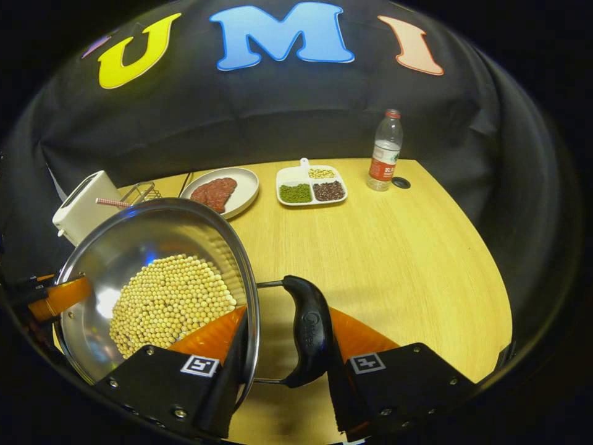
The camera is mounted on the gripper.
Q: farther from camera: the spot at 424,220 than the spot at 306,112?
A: No
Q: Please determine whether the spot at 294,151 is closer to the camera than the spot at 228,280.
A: No
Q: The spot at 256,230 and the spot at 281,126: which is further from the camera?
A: spot at 281,126
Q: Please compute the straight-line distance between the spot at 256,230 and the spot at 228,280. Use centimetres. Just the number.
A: 22.5
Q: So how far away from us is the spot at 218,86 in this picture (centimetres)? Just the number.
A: 36.7
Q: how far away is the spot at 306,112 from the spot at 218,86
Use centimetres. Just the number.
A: 25.1
